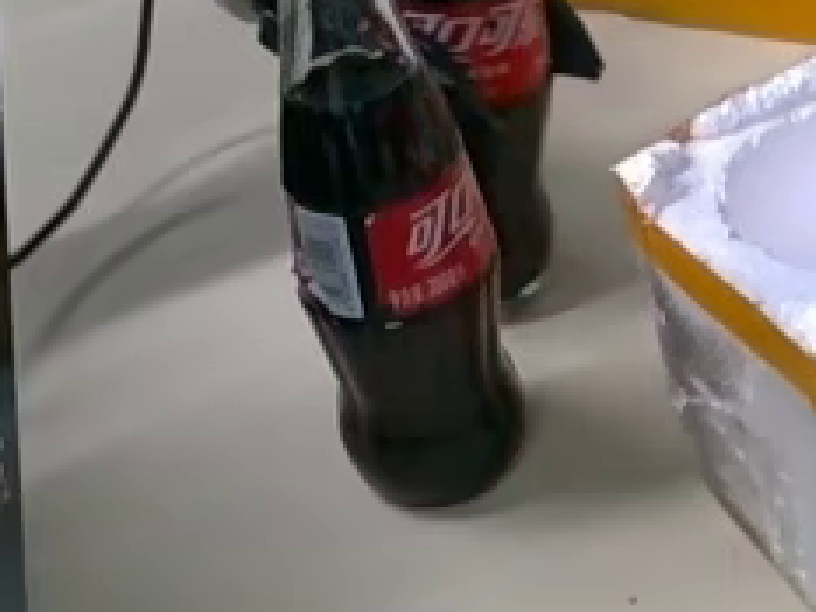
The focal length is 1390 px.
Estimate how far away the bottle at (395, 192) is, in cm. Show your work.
Actual size ≈ 4.9 cm
Endpoints: (288, 211), (475, 179)
Size in the image = √((475 - 288)² + (211 - 179)²) = 190 px
Distance = focal length × actual size / size in the image = 1390 × 4.9 / 190 = 35.8 cm
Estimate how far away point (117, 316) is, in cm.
52.2
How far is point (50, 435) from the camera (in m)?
0.484
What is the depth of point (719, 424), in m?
0.353
